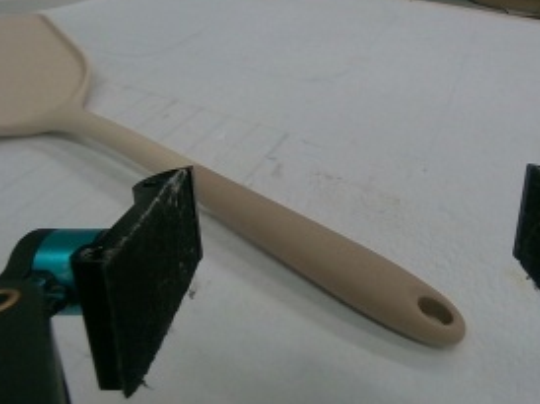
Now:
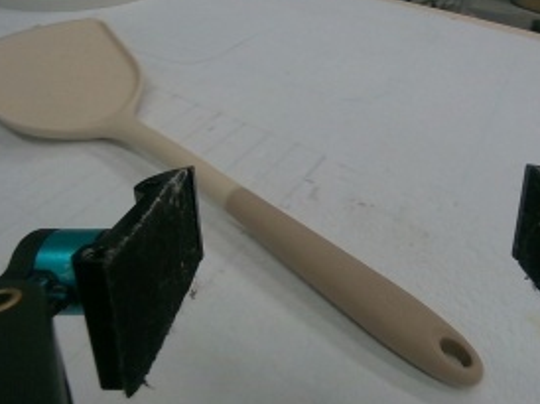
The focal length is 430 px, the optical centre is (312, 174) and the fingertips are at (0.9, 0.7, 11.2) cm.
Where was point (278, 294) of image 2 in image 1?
[244, 272]
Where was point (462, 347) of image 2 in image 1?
[442, 305]
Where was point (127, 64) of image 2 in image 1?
[72, 57]
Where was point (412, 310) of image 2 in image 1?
[387, 271]
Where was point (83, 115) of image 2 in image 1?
[25, 110]
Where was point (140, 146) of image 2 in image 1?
[91, 137]
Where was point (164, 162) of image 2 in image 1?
[120, 152]
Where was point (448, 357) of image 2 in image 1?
[428, 317]
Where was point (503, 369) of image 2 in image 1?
[486, 323]
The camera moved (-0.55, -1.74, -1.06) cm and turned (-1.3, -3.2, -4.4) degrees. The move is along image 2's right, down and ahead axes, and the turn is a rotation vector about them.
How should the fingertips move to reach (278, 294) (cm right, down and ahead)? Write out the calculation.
Match in image 1: (244, 272)
Lens distortion: small
Corrected for the turn = (244, 272) rotated by (1.3, 3.2, 4.4) degrees = (262, 257)
Shift in y = 257 − 294 = -37 px
Pixels from centre = 257 − 174 = 83 px
Depth = (focal length × move down − pixels from centre × move ahead) ÷ shift = (430 × (-1.74) − 83 × (-1.06)) ÷ (-37) = (-748.2 − (-87.98)) ÷ (-37) = -660.22 ÷ (-37) = 17.8 cm
Right of the camera = (x − centre x) × depth ÷ focal length = (278 − 312) × 17.8 ÷ 430 = -1.4 cm
Down from the camera = (y − centre y) × depth ÷ focal length = (294 − 174) × 17.8 ÷ 430 = 5.0 cm
From the fingertips = (right, down, depth) − fingertips = (-1.4, 5.0, 17.8) − (0.9, 0.7, 11.2) = (-2.3, 4.3, 6.6) cm
Is that point where the fingertips would close? no
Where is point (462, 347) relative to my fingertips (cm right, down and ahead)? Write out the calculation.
Match in image 1: (442, 305)
Lens distortion: small
Corrected for the turn = (442, 305) rotated by (1.3, 3.2, 4.4) degrees = (457, 307)
Shift in y = 307 − 347 = -40 px
Pixels from centre = 307 − 174 = 133 px
Depth = (focal length × move down − pixels from centre × move ahead) ÷ shift = (430 × (-1.74) − 133 × (-1.06)) ÷ (-40) = (-748.2 − (-140.98)) ÷ (-40) = -607.22 ÷ (-40) = 15.2 cm
Right of the camera = (x − centre x) × depth ÷ focal length = (462 − 312) × 15.2 ÷ 430 = 5.3 cm
Down from the camera = (y − centre y) × depth ÷ focal length = (347 − 174) × 15.2 ÷ 430 = 6.1 cm
From the fingertips = (right, down, depth) − fingertips = (5.3, 6.1, 15.2) − (0.9, 0.7, 11.2) = (4.4, 5.4, 4.0) cm
Is that point where the fingertips would close? no
